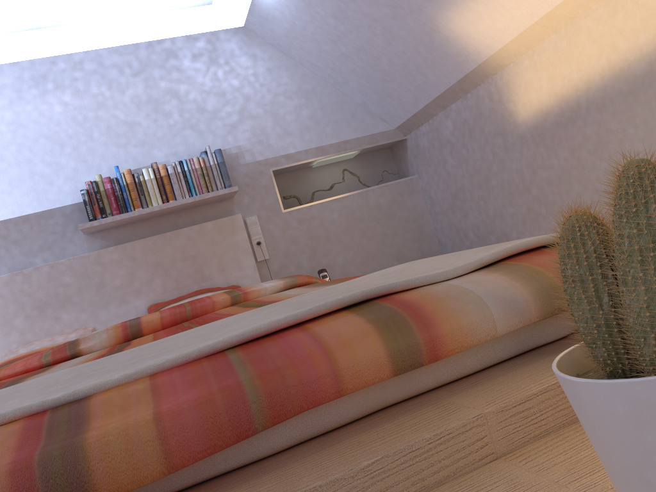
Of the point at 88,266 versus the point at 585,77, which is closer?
the point at 585,77

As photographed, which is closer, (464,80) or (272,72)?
(464,80)

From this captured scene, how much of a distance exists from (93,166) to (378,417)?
3.14m

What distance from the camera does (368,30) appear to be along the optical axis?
3158 mm

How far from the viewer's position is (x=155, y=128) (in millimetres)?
3538

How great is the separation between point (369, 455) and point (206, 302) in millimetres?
1926

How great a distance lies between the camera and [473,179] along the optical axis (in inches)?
134

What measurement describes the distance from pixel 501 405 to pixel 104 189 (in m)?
3.04

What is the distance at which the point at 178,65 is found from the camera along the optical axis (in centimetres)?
362

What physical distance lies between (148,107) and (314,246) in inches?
53.6

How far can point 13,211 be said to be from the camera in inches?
128

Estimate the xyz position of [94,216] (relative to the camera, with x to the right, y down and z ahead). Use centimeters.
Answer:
(-131, -17, 319)

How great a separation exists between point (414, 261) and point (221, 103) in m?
2.74

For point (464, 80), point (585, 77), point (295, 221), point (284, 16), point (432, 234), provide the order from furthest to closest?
point (432, 234) > point (295, 221) > point (284, 16) > point (464, 80) > point (585, 77)

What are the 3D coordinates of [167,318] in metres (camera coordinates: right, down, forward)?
(-0.67, 0.30, 2.36)

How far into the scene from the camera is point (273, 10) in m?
3.44

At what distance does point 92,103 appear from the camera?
3447mm

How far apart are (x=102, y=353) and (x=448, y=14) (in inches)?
85.5

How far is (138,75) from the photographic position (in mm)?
3543

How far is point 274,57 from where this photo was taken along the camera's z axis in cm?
381

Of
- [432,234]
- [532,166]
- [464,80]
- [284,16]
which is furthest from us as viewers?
[432,234]

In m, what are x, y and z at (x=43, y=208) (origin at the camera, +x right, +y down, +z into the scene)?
(-1.65, -0.22, 3.31)
